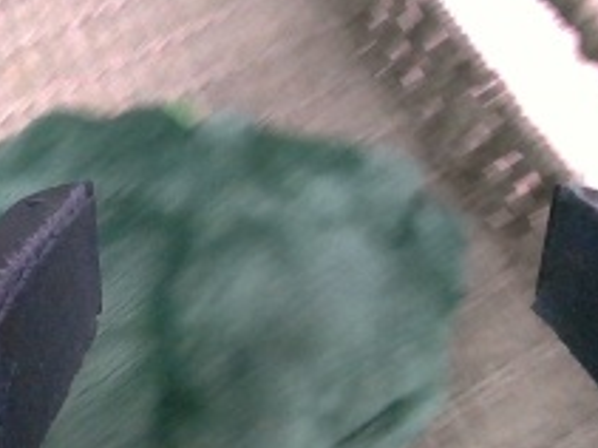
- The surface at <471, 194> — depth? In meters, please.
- About 0.234 m
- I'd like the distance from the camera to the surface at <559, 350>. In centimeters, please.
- About 22.3 cm
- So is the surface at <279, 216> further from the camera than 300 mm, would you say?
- Nope
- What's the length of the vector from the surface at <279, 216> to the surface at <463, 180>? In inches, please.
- About 3.0 in
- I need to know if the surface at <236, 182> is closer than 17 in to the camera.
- Yep
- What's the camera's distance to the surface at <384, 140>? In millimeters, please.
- About 238 mm
